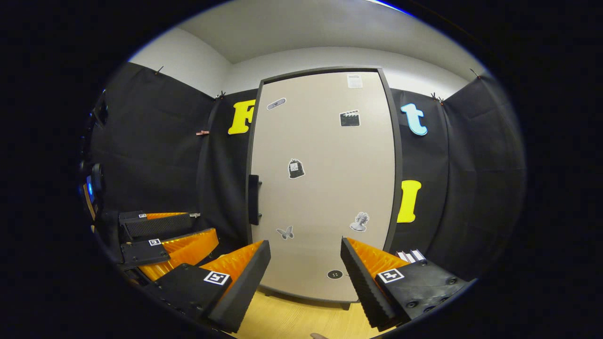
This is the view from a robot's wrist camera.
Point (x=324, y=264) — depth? Roughly 33.5 cm from the viewpoint.
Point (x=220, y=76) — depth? Roughly 122.9 cm from the viewpoint.
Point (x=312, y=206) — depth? Roughly 35.0 cm from the viewpoint.
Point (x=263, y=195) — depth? Roughly 39.9 cm from the viewpoint.
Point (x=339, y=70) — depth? Roughly 33.3 cm from the viewpoint.
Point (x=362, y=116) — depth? Roughly 31.1 cm from the viewpoint.
